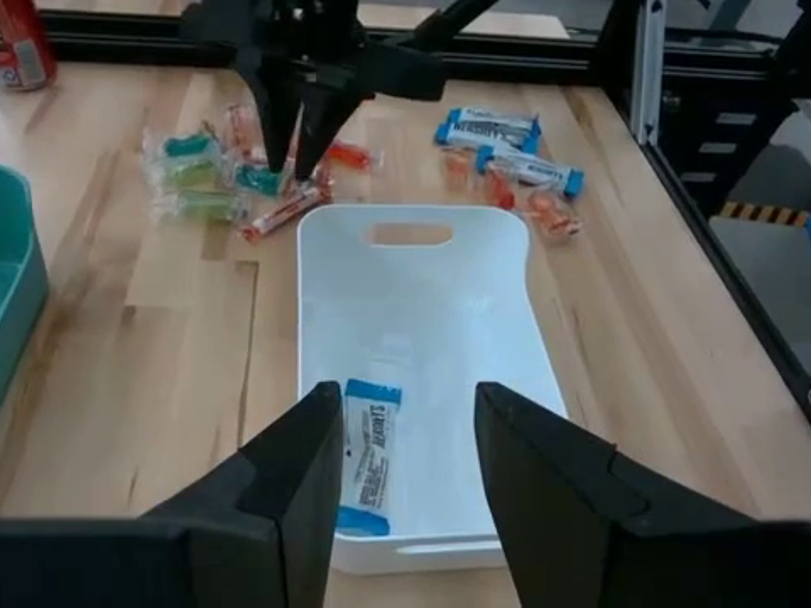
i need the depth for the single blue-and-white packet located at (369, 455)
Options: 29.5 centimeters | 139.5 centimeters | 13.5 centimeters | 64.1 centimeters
29.5 centimeters
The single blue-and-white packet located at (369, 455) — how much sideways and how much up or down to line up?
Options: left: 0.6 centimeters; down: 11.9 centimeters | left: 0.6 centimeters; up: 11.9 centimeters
left: 0.6 centimeters; down: 11.9 centimeters
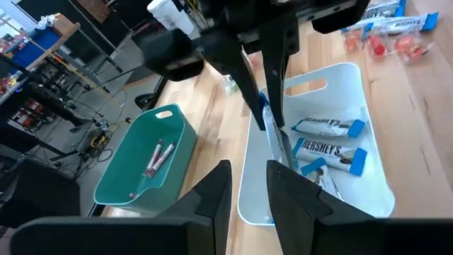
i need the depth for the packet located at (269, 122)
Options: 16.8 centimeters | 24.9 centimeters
16.8 centimeters
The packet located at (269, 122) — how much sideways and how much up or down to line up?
right: 2.0 centimeters; up: 0.3 centimeters
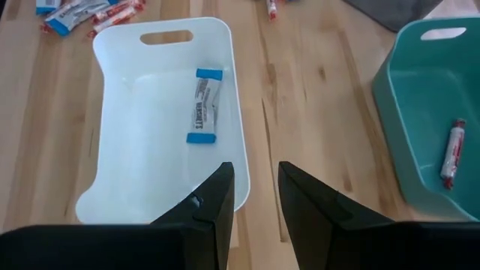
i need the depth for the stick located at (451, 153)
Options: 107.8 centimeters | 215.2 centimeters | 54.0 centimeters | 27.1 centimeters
27.1 centimeters
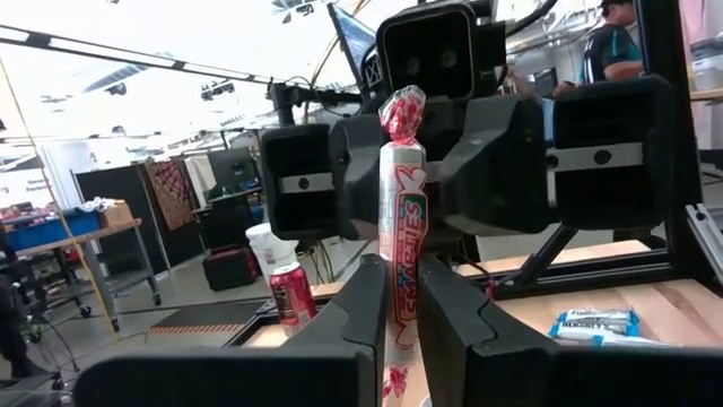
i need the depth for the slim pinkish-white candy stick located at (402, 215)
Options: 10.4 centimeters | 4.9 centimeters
10.4 centimeters
